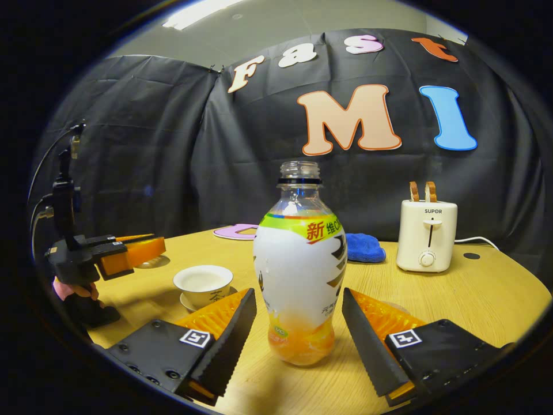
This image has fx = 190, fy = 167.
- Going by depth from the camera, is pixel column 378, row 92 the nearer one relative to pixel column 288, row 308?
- no
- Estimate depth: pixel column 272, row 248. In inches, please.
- 4.5 inches
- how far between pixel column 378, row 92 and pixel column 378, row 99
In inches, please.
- 1.7 inches
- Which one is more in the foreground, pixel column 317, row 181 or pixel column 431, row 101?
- pixel column 317, row 181
